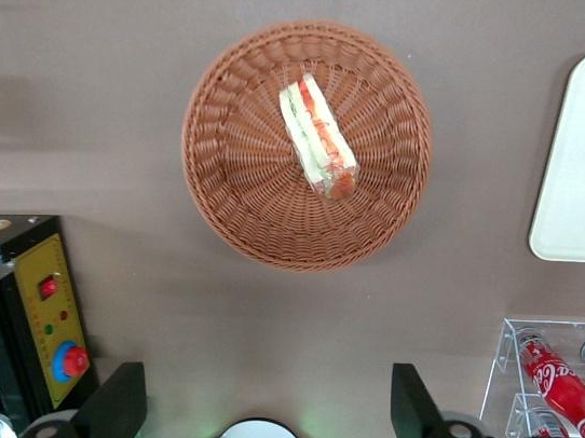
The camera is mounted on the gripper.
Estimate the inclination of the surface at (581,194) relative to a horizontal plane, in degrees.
~0 deg

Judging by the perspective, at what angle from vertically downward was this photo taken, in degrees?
~19 deg

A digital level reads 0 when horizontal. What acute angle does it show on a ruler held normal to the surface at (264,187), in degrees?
~87 deg

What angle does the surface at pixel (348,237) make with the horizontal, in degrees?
~54 deg

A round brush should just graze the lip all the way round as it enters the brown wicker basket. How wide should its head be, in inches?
~10.8 inches

